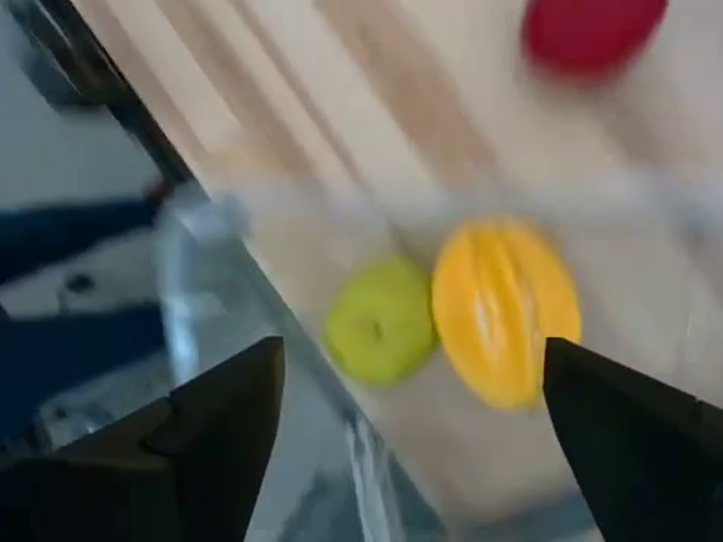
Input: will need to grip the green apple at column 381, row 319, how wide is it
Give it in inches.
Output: 2.8 in.
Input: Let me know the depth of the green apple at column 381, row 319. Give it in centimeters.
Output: 26.1 cm.
